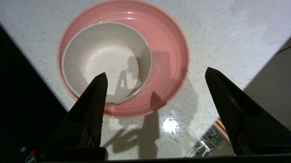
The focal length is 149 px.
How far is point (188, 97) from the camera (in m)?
0.244
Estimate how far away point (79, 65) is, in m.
0.235
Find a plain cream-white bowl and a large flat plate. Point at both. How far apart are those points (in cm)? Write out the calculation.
Plain cream-white bowl: pixel (106, 61), depth ≈ 25.0 cm
Large flat plate: pixel (167, 56), depth ≈ 25.3 cm
Offset across the image ≈ 10.4 cm
Depth offset = 25.3 − 25.0 = 0.3 cm
Straight-line distance = √(offset across the image² + depth offset²) = √(10.4² + 0.3²) = 10.4 cm
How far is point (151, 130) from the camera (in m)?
0.228
